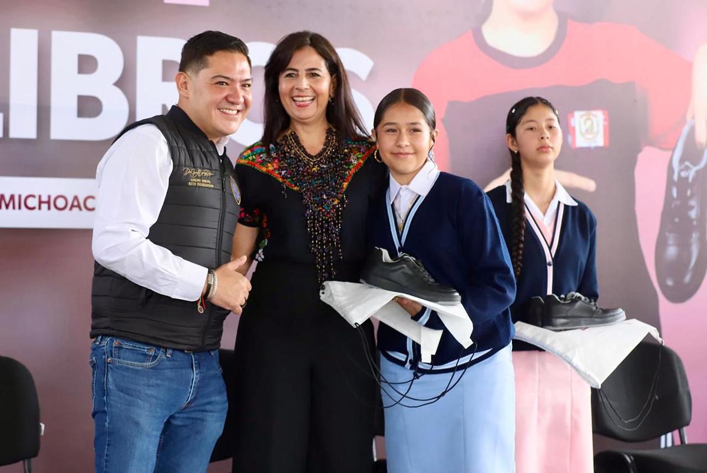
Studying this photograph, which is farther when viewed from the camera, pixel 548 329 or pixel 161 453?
pixel 548 329

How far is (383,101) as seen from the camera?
8.11 ft

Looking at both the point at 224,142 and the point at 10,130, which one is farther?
the point at 10,130

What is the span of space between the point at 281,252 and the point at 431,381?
2.28 feet

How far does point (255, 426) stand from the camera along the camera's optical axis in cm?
240

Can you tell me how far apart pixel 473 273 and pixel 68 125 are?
212 cm

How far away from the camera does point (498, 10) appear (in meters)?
3.78

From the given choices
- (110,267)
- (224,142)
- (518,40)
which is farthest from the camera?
(518,40)

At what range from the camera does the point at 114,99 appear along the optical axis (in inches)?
131

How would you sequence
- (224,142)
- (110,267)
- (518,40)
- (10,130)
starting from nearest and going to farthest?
(110,267), (224,142), (10,130), (518,40)

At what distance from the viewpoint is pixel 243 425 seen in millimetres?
2438

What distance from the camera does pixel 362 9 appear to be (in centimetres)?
361

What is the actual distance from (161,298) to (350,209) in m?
0.75

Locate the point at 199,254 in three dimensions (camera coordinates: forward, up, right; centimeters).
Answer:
(217, -6, -49)

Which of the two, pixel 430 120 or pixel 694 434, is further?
pixel 694 434

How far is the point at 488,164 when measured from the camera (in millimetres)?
3775

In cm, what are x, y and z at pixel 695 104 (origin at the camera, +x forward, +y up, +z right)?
(400, 77, 200)

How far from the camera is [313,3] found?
3.55 metres

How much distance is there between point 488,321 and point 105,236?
1.27 metres

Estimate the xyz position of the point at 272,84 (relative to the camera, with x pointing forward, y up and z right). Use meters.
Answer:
(2.64, 0.59, -0.31)

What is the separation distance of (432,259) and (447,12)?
6.28 ft

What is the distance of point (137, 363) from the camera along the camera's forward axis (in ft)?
6.76

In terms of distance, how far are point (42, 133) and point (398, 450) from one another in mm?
2219
